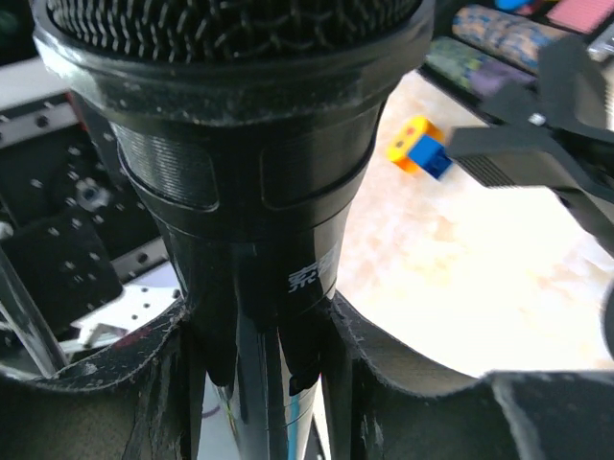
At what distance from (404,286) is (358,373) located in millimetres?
387

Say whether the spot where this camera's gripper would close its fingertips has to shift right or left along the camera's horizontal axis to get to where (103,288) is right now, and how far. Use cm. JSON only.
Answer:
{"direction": "left", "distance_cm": 8.3}

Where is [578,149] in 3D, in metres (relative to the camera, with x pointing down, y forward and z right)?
(-0.023, 0.125, 0.079)

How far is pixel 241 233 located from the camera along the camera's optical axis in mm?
73

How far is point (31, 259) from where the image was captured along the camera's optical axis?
6.83 inches

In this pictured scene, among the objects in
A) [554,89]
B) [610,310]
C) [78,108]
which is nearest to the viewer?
[554,89]

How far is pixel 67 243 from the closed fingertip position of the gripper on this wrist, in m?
0.102

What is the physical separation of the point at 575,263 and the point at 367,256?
0.226 metres

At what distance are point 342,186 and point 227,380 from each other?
6.9 cm

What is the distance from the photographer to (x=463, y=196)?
0.442m

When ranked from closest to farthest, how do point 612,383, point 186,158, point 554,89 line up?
point 612,383 → point 186,158 → point 554,89

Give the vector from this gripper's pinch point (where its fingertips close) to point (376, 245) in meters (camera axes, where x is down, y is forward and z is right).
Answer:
(-0.002, 0.366, 0.099)

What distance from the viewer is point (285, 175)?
2.56 inches

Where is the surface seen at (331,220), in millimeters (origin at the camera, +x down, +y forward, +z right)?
(-2, 80, 5)

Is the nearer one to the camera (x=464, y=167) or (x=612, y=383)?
(x=612, y=383)

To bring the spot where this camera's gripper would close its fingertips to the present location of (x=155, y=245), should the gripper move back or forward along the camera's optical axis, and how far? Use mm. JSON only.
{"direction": "forward", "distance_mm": 68}

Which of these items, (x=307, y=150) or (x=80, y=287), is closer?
(x=307, y=150)

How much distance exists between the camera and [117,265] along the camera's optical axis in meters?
0.202

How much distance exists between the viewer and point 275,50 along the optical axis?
0.167ft

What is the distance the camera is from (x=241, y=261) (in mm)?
78

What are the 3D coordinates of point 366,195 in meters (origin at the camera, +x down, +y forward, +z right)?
(-0.047, 0.570, 0.080)

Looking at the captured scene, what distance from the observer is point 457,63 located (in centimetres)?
46.8

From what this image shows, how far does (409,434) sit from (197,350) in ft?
0.220

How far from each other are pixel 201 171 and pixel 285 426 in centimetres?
9.8

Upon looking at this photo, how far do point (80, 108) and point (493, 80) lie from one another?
37.8cm

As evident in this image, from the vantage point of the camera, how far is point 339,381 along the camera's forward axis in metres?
0.095

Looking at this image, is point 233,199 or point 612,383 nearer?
point 612,383
